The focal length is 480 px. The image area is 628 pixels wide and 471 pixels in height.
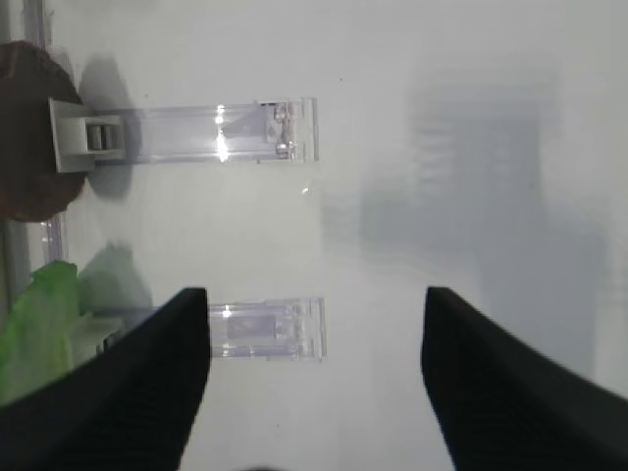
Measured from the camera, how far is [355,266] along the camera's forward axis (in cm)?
30.2

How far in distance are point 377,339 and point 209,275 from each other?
4.53 inches

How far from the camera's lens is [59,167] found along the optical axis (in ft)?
0.83

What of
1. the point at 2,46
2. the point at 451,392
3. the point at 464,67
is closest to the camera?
the point at 451,392

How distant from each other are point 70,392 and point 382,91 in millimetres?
252

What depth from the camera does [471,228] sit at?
295 millimetres

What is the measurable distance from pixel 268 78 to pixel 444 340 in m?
0.23

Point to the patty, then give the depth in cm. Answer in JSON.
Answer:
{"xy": [25, 127], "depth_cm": 23.3}

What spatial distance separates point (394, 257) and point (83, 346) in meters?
0.19

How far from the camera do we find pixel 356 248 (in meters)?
0.30

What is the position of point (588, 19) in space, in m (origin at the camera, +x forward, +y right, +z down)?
(0.278, 0.156, -0.116)

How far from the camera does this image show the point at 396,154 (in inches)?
11.52

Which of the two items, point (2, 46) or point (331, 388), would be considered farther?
point (331, 388)

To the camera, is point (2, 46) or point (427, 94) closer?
point (2, 46)

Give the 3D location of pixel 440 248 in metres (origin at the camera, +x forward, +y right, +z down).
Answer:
(0.298, 0.077, 0.018)

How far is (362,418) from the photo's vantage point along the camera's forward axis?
1.029ft

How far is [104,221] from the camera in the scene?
307mm

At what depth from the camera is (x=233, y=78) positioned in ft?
0.96
